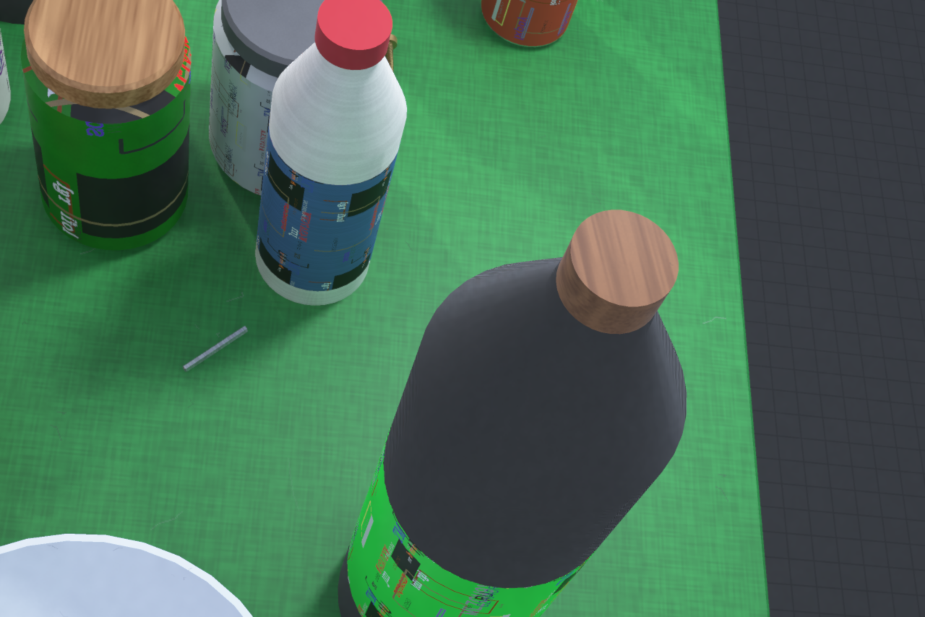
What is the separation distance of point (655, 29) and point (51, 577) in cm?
47.4

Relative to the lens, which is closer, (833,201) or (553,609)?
(553,609)

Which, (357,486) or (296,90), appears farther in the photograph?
(357,486)

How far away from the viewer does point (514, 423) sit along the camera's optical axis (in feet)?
1.32

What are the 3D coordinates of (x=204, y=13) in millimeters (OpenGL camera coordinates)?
(-144, 165, -771)

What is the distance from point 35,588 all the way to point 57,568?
0.01 m

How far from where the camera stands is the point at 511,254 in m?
0.73

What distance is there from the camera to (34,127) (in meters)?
0.62

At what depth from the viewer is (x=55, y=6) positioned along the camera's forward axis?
1.938 feet

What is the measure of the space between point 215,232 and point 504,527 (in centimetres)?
32.6

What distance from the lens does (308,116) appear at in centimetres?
57.5

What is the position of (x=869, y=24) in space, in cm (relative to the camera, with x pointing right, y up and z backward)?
(63.4, 44.2, -214.5)

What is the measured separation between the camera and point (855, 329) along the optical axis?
1869mm

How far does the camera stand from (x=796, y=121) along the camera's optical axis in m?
2.02

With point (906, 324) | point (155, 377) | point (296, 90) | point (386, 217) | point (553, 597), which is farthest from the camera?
point (906, 324)

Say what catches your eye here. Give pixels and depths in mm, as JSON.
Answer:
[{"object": "jar", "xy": [109, 116], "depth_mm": 591}]

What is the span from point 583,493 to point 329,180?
0.23 metres

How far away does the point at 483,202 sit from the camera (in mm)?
746
